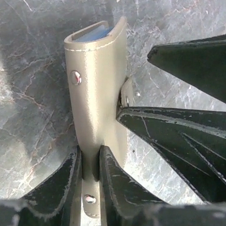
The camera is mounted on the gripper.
Of the point at (x=203, y=57) and the card holder @ (x=96, y=94), the shallower in depth is the card holder @ (x=96, y=94).
Looking through the camera, the pale blue credit card @ (x=97, y=31) is about 134mm away.
Measured from the camera, the point at (x=192, y=83) is 203mm away.
